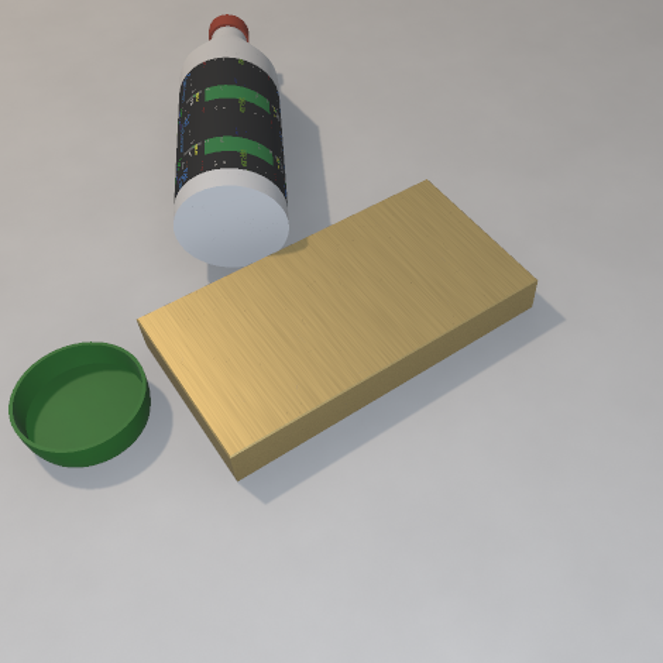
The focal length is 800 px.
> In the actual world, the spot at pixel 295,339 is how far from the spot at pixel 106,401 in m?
0.110m
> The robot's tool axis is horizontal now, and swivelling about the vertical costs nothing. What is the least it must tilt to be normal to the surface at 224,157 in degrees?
88°
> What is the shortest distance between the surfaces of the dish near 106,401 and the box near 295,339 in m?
0.011m
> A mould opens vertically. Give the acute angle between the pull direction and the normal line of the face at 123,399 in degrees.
0°
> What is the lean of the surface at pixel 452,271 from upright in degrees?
90°
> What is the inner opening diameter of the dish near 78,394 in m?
0.067m
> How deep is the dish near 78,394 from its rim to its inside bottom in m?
0.016m
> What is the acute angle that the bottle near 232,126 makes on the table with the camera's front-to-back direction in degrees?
1°
